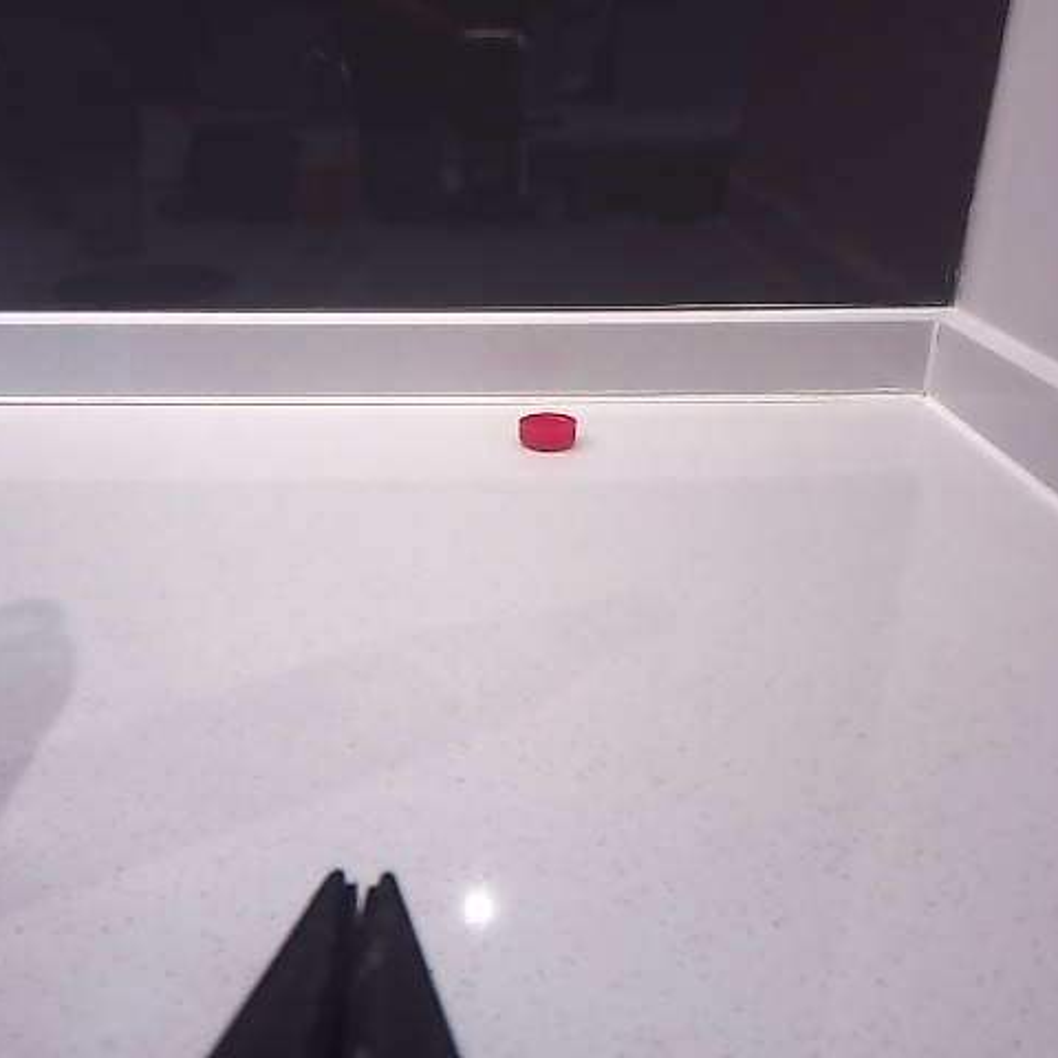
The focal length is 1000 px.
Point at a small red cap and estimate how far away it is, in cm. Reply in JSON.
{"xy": [547, 430], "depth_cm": 57.3}
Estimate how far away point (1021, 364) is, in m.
0.552
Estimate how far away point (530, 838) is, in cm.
27.9
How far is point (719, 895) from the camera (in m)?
0.259
